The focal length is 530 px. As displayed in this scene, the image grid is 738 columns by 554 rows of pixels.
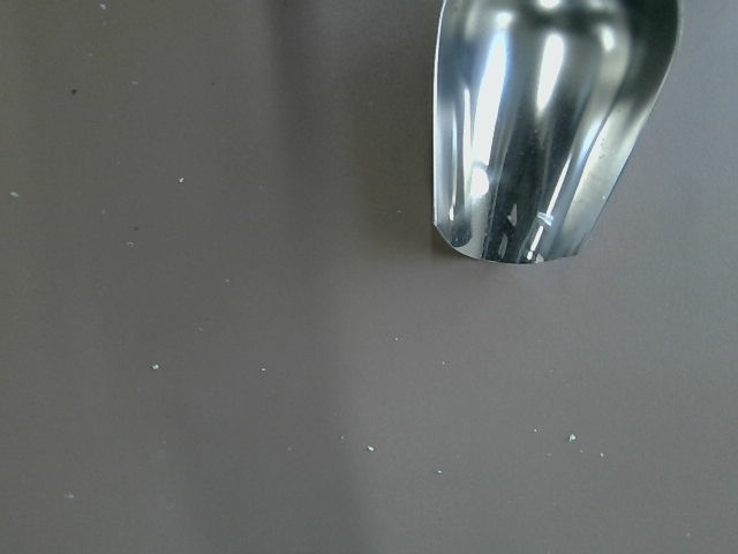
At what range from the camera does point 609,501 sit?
27.7 cm

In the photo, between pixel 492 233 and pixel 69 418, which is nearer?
pixel 492 233

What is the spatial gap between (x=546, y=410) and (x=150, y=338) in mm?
207

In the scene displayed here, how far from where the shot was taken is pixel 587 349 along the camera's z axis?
0.886 feet

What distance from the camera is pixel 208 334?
0.274m

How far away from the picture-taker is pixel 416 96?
0.261m

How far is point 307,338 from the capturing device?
0.896ft

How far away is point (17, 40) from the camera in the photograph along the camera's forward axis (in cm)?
26.3

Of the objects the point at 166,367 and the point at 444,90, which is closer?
the point at 444,90

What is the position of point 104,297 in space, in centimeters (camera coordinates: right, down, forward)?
(-13.6, 1.1, 27.3)

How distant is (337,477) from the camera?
0.279 meters

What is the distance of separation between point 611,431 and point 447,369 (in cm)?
9.0

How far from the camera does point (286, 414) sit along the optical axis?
0.277m

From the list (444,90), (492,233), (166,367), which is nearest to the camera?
(444,90)

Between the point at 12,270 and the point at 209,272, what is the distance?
0.102 m

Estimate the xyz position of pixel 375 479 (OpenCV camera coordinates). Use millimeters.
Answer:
(3, 107, 279)

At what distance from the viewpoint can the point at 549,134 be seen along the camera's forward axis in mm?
240

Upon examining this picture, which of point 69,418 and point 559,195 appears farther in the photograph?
point 69,418

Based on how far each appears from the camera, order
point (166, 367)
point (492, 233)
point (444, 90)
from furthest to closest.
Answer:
point (166, 367) → point (492, 233) → point (444, 90)

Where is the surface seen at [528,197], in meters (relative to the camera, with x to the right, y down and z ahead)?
(0.073, -0.036, 0.246)

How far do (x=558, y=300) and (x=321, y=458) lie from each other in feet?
0.481

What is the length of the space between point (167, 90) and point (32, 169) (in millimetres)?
80
